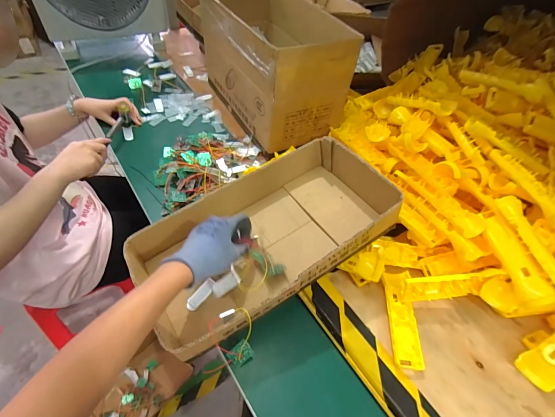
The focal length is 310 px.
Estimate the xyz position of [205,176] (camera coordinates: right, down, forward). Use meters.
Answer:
(-0.152, -0.067, 0.643)

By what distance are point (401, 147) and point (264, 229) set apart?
333 mm

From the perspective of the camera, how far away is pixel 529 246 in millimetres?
488

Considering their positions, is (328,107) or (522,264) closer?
(522,264)

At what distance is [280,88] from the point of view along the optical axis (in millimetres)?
628

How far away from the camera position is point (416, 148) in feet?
2.147

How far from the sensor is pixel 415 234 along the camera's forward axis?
1.817 feet

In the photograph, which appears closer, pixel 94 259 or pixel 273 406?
pixel 273 406

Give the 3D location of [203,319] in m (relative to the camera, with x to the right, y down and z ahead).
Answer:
(-0.117, 0.175, 0.471)

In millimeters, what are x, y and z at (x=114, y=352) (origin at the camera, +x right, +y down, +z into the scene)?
(-163, 143, 293)

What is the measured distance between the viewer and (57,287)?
69.8 centimetres

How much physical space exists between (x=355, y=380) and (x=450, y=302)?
22.7 centimetres

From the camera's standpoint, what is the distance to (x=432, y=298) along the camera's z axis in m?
0.513

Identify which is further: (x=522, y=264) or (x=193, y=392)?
(x=193, y=392)

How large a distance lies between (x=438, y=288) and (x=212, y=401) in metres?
0.889

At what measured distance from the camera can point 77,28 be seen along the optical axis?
1037mm

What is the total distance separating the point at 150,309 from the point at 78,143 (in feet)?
1.511

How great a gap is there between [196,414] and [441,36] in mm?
1432

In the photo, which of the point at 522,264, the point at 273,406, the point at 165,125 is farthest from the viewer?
the point at 165,125

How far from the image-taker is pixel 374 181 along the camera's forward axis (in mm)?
534

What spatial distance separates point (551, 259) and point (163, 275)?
567mm

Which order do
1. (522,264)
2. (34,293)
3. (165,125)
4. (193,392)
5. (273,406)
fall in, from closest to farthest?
(273,406) < (522,264) < (34,293) < (165,125) < (193,392)

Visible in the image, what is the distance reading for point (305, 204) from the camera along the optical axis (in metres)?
0.598
